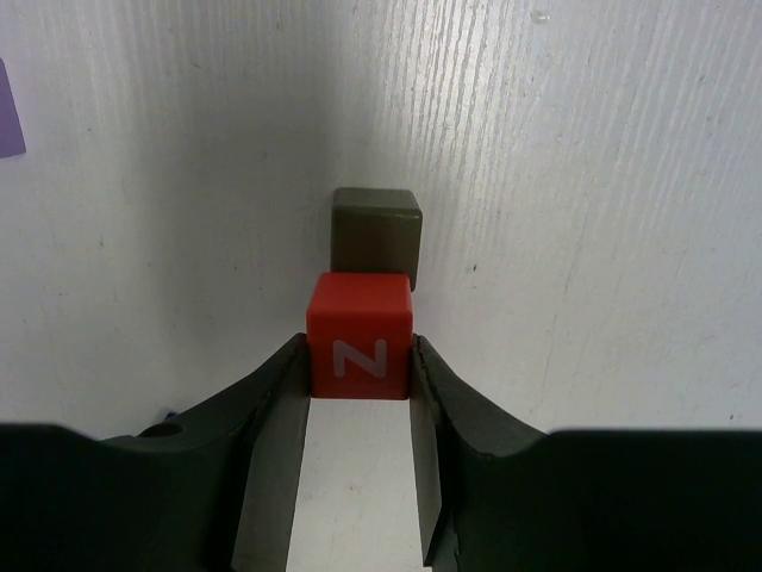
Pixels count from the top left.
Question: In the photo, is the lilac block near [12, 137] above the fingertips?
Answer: yes

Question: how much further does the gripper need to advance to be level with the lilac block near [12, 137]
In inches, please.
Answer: 2.2 in

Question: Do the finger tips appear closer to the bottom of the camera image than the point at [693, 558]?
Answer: no

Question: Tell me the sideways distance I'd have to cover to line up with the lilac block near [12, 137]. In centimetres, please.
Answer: left 11.8 cm

